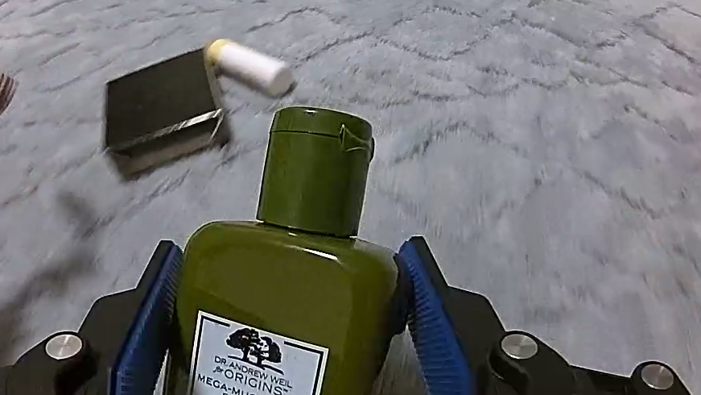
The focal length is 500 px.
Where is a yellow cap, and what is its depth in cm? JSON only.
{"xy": [215, 51], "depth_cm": 31.9}
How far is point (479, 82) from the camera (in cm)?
26.6
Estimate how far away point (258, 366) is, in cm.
9.0
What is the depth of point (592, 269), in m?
0.167
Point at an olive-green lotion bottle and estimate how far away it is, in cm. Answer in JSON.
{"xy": [280, 359], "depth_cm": 8.9}
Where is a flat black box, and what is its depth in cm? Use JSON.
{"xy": [163, 109], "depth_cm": 28.0}
